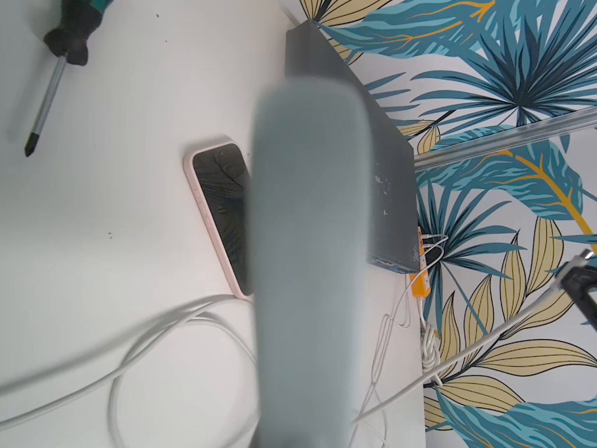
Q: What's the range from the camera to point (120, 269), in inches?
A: 9.6
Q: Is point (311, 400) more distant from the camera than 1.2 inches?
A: Yes
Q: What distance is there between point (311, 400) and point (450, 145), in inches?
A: 37.1
